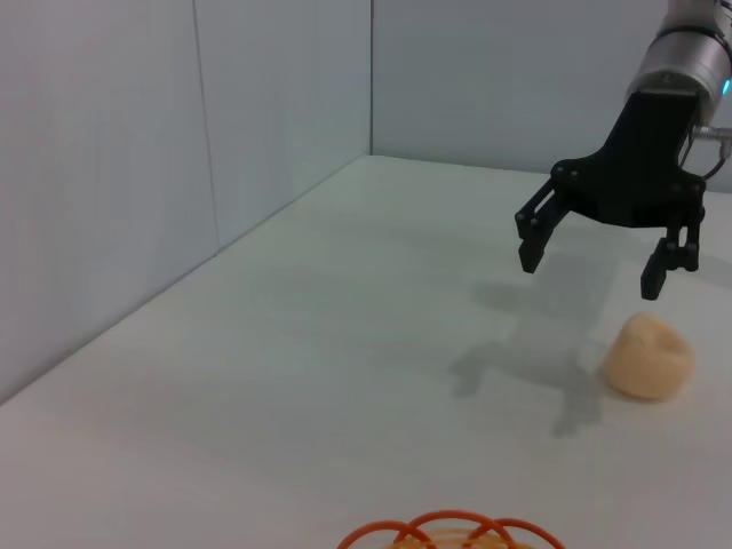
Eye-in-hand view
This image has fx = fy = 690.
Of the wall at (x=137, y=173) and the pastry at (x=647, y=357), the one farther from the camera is the wall.
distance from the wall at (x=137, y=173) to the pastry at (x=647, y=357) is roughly 0.407 m
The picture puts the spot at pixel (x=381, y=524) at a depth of 0.377 m.
